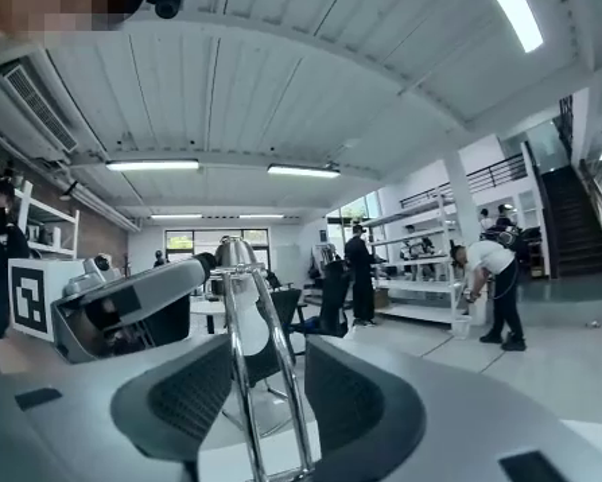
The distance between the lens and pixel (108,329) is 10.6 cm.
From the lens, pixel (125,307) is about 11.5 cm away.
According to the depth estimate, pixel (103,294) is 10.4 cm from the camera.
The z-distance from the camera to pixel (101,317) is 10.2 cm.
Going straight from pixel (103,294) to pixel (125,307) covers 2.0 cm.
